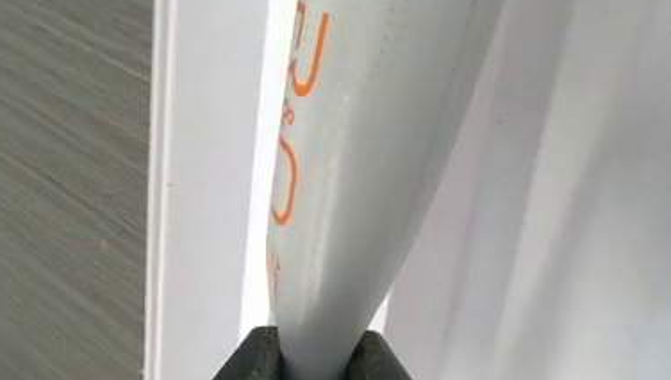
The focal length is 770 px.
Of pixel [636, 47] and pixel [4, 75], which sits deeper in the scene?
Pixel [4, 75]
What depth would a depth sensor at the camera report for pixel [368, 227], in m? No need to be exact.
Approx. 0.12 meters
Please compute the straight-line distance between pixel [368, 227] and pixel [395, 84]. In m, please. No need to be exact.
Approx. 0.02 meters
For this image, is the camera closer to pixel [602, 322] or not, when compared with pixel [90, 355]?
Yep
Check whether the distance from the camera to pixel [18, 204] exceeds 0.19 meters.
Yep
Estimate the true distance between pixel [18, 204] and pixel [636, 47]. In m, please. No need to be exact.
Approx. 0.29 meters
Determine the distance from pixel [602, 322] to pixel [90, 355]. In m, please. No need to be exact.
Approx. 0.24 meters
